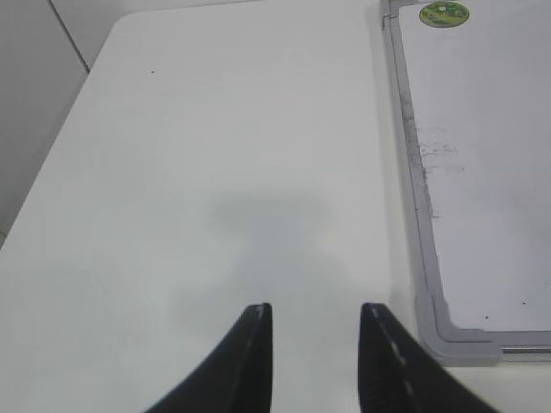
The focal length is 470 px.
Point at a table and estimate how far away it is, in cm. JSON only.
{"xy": [210, 172], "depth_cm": 43.9}
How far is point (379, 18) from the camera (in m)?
0.574
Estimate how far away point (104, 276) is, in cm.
37.4
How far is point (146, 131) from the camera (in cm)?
48.6
